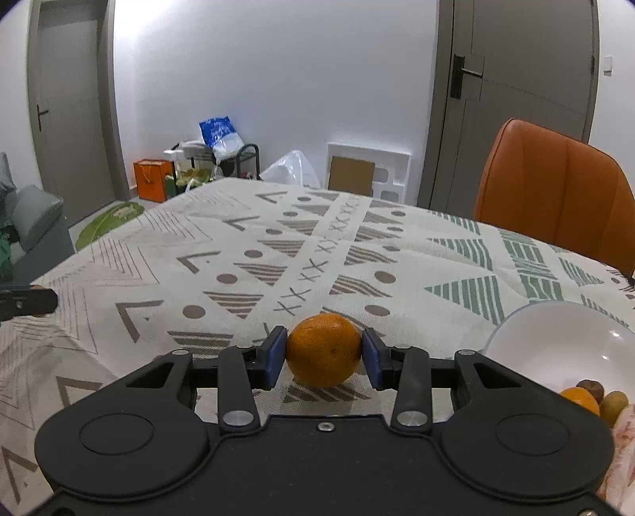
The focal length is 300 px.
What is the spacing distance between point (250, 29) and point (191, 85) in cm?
60.1

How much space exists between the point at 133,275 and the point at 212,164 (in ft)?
5.83

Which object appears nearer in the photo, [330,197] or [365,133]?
[330,197]

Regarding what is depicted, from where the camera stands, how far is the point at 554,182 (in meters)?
0.48

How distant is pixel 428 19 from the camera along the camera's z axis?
1.01 m

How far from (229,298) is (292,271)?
0.201 feet

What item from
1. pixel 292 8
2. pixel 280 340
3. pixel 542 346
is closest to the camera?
pixel 280 340

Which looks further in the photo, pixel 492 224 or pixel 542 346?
pixel 492 224

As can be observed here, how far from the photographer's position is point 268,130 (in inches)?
64.47

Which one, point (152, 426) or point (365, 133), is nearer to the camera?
point (152, 426)

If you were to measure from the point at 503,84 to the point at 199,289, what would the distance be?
153.9cm

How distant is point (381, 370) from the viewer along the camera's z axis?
92 mm

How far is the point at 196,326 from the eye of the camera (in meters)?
0.19

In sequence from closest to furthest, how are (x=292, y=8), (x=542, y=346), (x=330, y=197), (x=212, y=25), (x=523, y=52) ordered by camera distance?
(x=542, y=346)
(x=330, y=197)
(x=523, y=52)
(x=292, y=8)
(x=212, y=25)

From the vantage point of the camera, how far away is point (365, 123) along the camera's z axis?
1432 mm

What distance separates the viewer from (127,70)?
5.442ft

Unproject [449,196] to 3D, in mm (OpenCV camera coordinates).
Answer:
(651, -347, 1450)

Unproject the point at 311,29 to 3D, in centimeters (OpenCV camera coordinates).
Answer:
(-7.9, -124.8, 123.3)

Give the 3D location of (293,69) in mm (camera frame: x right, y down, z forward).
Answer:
(-181, -1070, 1392)

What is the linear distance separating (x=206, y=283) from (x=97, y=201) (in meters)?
2.67

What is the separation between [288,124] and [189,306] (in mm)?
1609

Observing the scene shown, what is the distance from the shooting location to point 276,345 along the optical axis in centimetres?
11.2

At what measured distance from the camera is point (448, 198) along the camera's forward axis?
145.7cm
